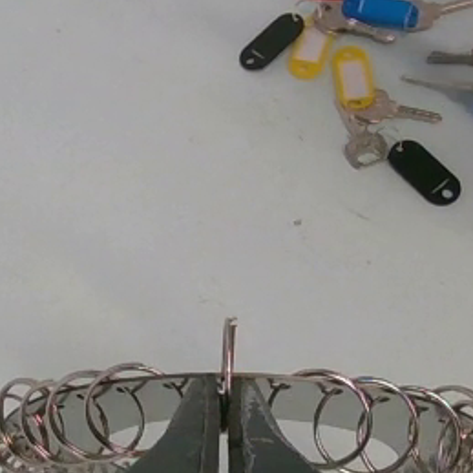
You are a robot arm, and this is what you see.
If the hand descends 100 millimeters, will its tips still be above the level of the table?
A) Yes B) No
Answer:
A
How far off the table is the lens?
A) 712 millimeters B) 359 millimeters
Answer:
B
